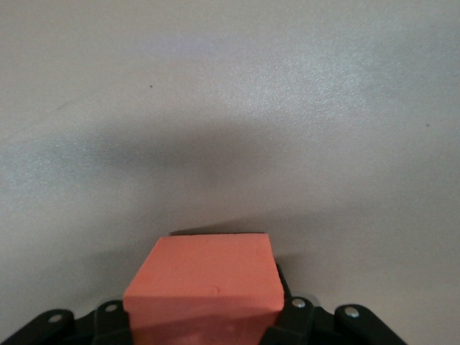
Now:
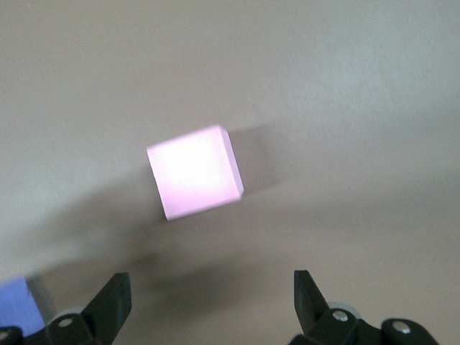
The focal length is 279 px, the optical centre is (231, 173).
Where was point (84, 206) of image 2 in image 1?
out of view
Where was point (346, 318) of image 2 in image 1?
on the gripper
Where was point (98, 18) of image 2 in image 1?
out of view
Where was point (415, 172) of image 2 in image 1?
out of view
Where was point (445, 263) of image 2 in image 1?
out of view
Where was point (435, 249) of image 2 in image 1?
out of view
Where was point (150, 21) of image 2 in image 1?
out of view
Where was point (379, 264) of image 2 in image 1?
out of view
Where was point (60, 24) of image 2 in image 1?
out of view
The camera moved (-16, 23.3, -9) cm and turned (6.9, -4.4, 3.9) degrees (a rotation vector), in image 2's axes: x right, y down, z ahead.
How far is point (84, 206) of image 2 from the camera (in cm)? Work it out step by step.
In image 1: out of view, so can't triangulate
Depth ~ 29.5 cm
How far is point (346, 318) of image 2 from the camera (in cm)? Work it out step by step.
In image 1: it moves with the camera, so can't triangulate
Depth ~ 10.2 cm
